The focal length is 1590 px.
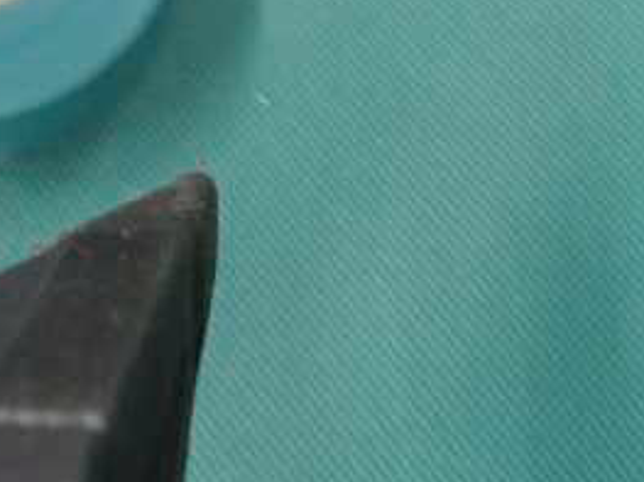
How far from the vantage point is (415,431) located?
238 millimetres

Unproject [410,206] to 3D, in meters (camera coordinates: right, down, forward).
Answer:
(0.014, -0.005, 0.248)

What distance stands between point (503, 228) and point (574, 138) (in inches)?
0.76

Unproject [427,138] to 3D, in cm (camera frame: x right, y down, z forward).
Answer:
(1.6, -1.6, 25.2)

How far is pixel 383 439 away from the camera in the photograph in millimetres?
237

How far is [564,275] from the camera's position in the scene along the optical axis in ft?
0.810

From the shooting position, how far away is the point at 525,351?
9.56 inches

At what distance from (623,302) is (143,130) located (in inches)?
3.07

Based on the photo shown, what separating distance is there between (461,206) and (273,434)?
46mm

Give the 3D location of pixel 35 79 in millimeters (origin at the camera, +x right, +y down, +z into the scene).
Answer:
(-42, -24, 230)

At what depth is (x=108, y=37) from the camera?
0.766 feet

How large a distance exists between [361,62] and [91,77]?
46 mm

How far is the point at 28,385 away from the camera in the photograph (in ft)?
0.309

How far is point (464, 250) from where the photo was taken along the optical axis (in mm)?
247

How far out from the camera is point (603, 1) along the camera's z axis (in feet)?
0.858

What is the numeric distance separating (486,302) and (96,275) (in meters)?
0.133

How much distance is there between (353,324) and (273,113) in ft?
0.118

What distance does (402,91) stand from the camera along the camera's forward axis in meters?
0.254
